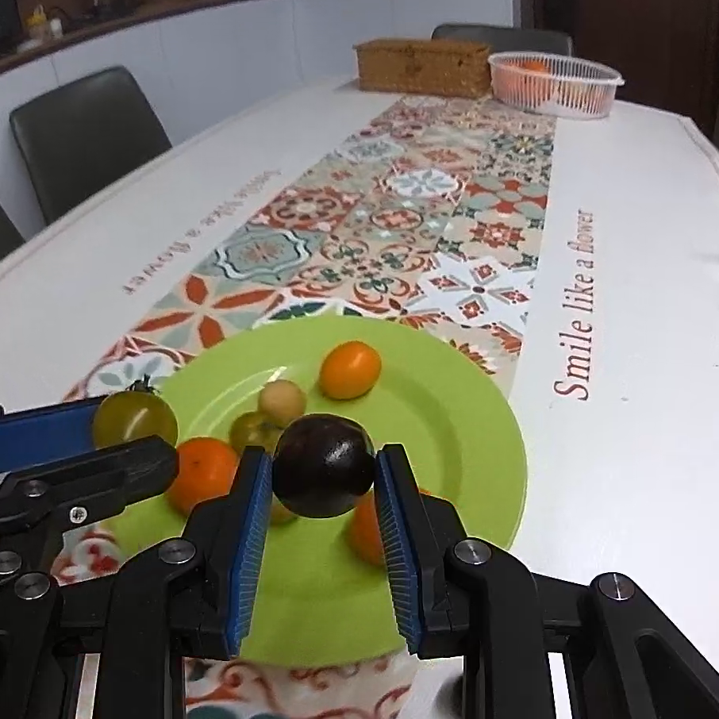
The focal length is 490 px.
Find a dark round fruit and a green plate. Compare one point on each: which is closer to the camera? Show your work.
Dark round fruit: pixel (322, 463), depth: about 11.7 cm
Green plate: pixel (322, 609), depth: about 18.8 cm
Comparison: 11.7 < 18.8
Closer: dark round fruit
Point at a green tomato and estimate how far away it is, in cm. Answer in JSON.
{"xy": [132, 413], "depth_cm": 14.5}
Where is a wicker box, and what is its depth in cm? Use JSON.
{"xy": [393, 65], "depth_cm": 85.2}
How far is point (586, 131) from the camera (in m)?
0.663
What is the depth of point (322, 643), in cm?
17.1
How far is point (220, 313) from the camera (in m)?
0.383
